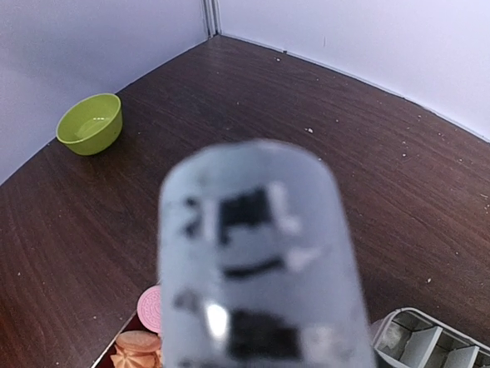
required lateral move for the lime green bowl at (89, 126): left
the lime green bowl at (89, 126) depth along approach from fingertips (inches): 12.8
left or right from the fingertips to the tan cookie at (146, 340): left
